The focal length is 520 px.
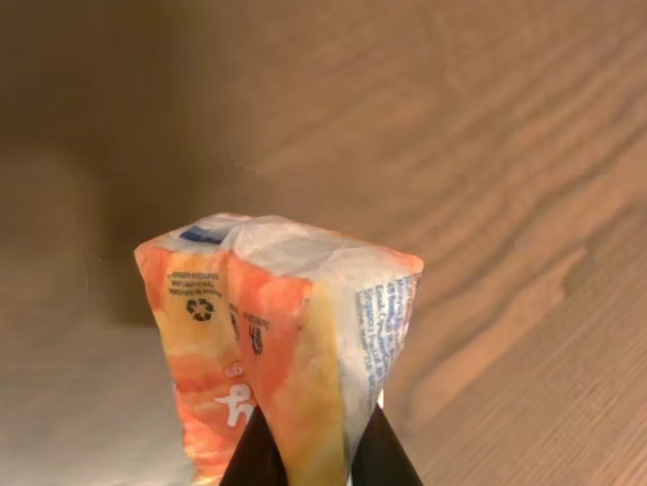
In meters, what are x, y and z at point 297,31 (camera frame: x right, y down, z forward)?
(-0.008, -0.067, 0.166)

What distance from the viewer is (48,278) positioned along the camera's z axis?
0.136 meters

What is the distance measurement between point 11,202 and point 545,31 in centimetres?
21.2

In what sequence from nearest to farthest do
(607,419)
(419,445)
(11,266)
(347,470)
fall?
(347,470) → (11,266) → (419,445) → (607,419)

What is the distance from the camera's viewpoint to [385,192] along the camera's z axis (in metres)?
0.188

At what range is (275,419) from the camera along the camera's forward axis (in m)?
0.069

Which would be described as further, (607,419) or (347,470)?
(607,419)

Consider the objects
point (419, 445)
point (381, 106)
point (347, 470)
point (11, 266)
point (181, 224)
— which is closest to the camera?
point (347, 470)

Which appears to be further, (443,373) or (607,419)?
(607,419)

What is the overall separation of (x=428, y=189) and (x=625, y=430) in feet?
0.643

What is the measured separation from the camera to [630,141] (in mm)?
259

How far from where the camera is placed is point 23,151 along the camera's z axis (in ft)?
0.428

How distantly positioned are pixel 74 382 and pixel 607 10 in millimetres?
265

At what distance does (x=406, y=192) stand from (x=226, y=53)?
0.264 ft

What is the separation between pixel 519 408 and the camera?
23.8 cm

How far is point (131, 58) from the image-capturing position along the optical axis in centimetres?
14.2

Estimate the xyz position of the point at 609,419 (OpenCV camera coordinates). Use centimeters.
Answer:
(15.1, 9.4, 27.6)

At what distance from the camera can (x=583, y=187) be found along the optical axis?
0.803 ft

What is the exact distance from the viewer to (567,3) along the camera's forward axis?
228 mm

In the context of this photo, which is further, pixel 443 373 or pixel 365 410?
pixel 443 373

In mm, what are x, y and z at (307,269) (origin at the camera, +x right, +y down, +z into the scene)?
(-2, 4, 72)

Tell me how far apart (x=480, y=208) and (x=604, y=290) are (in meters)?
0.098

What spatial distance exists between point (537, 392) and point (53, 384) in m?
0.205
